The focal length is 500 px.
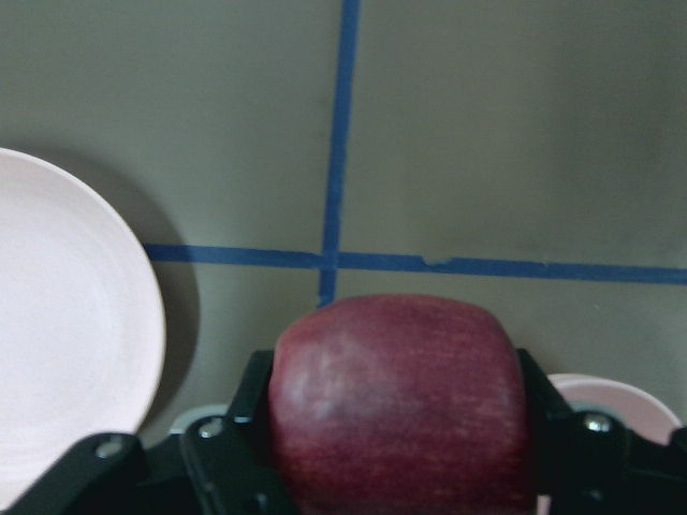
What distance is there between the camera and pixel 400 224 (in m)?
0.290

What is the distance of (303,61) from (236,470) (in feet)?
0.786

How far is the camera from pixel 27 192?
0.268 m

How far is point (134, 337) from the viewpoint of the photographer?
273 mm

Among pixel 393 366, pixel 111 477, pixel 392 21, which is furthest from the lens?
pixel 392 21

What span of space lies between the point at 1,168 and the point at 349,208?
18.4 cm

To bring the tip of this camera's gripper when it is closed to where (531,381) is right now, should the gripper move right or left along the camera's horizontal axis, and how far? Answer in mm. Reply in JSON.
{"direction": "right", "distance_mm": 35}

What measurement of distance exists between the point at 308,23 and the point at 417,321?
0.213 metres

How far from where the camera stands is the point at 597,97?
286 mm

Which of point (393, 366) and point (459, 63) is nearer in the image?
point (393, 366)

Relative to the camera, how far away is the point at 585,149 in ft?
0.945

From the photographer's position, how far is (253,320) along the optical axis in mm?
291

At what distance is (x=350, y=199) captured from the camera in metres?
0.288

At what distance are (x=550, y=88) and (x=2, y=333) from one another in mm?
338

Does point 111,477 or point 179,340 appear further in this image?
point 179,340

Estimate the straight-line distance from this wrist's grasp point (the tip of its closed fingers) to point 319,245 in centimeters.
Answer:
14.1

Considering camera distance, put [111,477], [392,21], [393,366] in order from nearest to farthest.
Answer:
[111,477], [393,366], [392,21]

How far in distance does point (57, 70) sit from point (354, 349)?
0.258 meters

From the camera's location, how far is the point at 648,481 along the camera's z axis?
9.9 centimetres

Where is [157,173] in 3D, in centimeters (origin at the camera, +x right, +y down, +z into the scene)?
(-11.0, -4.6, 28.3)

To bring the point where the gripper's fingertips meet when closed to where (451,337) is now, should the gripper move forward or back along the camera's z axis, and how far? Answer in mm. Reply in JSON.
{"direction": "back", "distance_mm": 34}

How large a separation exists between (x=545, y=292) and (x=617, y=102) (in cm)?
11.6

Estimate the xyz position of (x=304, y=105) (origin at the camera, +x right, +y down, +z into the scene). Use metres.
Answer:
(-0.027, -0.084, 0.282)

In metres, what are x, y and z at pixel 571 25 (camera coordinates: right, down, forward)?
(0.123, -0.130, 0.282)

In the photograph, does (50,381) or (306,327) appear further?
(50,381)

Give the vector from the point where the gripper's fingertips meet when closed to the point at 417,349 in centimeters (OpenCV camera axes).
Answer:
(0.4, -1.6, -3.8)

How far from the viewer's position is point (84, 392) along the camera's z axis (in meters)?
0.283
